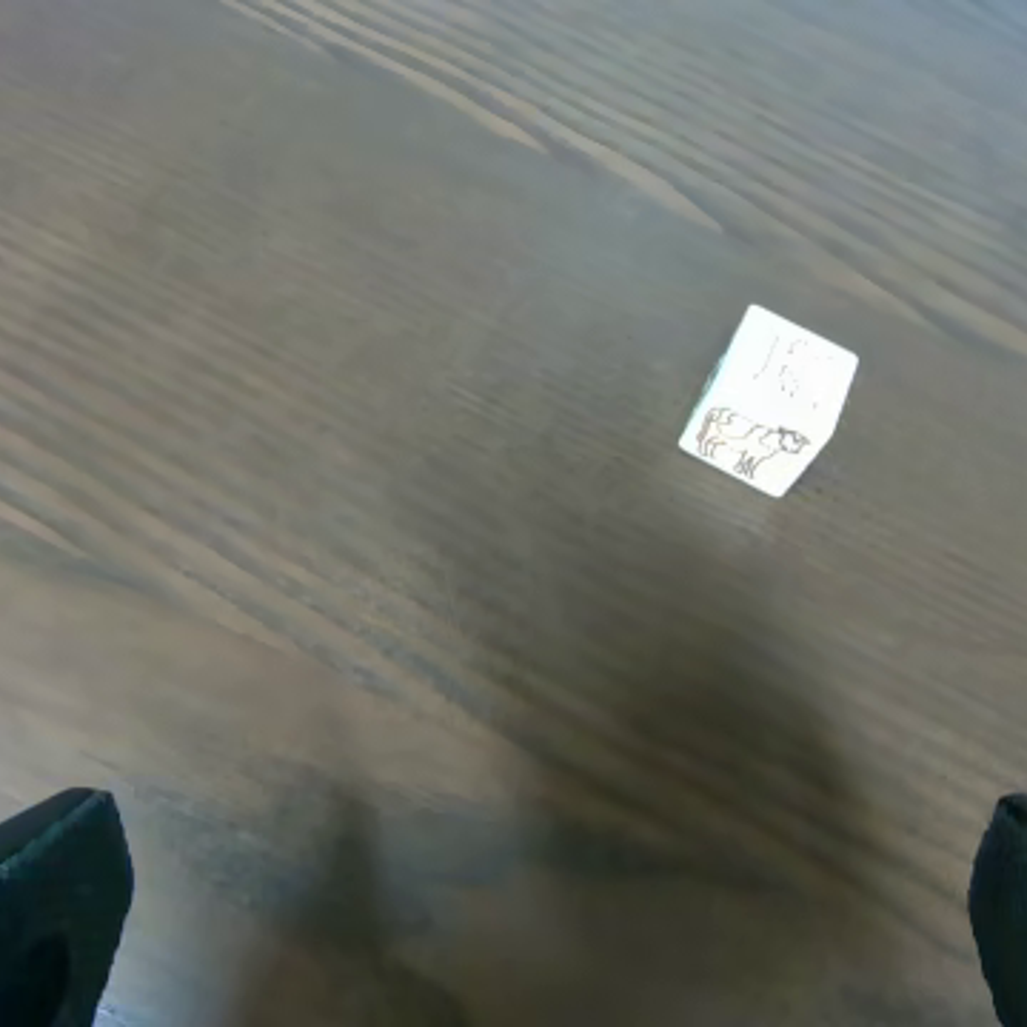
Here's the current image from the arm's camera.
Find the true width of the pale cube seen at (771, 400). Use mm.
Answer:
31 mm
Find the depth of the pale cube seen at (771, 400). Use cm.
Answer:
21.7 cm
